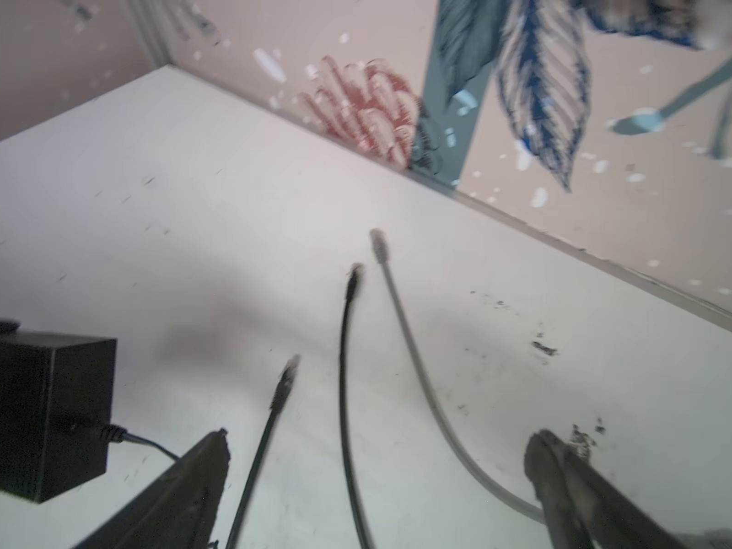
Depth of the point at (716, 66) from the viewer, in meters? roughly 0.255m
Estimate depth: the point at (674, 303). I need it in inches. roughly 14.2in
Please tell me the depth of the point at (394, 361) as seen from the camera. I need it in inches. roughly 12.5in
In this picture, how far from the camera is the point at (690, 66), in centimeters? roughly 26.4cm
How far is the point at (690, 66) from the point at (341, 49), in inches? roughly 15.6in
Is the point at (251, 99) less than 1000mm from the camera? yes
